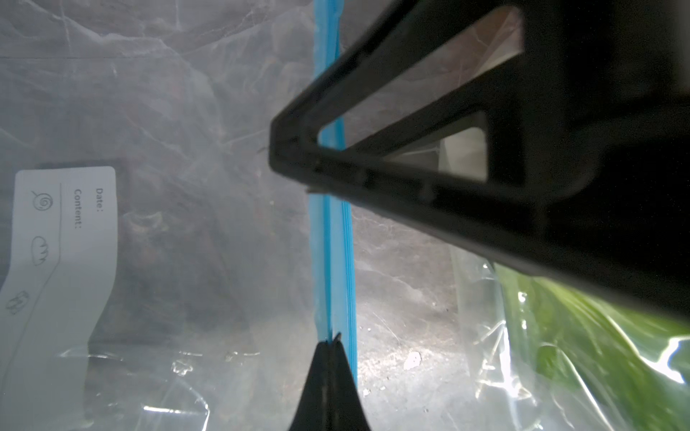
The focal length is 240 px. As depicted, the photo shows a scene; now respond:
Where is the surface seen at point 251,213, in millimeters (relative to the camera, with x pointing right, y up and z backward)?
(-54, 2, -158)

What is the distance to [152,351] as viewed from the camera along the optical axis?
0.144 metres

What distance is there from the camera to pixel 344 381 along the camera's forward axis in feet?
0.236

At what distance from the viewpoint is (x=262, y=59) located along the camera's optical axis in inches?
6.59

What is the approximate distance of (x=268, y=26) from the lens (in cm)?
17.0

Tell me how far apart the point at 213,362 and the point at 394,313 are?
11.8cm

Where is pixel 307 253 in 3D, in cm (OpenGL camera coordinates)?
(-1.8, -2.3, -16.0)

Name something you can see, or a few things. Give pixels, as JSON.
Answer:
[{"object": "clear zipper bag", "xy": [167, 148]}]

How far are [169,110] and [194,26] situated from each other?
5.9 cm

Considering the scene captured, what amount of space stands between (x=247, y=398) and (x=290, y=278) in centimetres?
7.2

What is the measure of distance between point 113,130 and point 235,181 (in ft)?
0.266

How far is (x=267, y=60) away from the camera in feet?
0.550

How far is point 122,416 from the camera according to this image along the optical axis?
0.140 metres

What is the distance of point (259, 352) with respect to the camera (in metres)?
0.151

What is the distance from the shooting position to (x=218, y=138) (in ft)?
0.523
